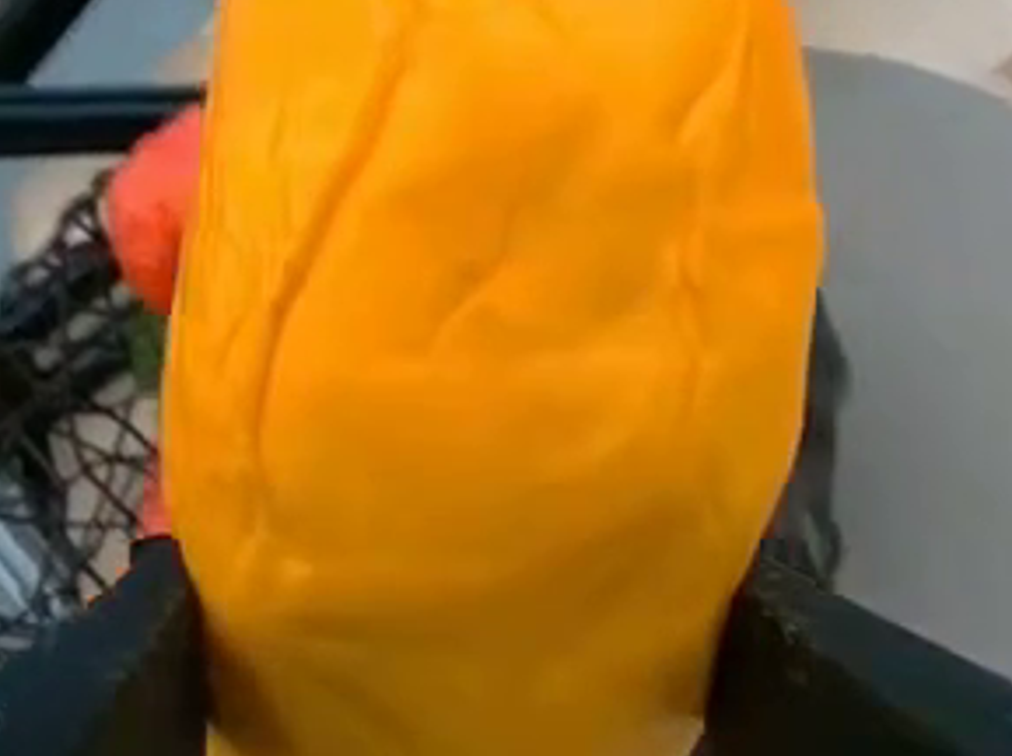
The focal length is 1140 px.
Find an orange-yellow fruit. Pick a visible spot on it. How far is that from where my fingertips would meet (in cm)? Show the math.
Where the fingertips would meet: at (464, 586), depth ≈ 10.9 cm
Orange-yellow fruit: at (470, 281), depth ≈ 8.0 cm
Ahead = object depth − fingertip depth = 8.0 − 10.9 = -2.9 cm
Right of the fingertips ≈ -0.2 cm
Down from the fingertips ≈ -2.6 cm
Straight-line distance = √(ahead² + right² + down²) = √((-2.9)² + (-0.2)² + (-2.6)²) = 3.9 cm
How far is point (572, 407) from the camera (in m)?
0.08
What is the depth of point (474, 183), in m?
0.08
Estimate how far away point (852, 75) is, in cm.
39.2
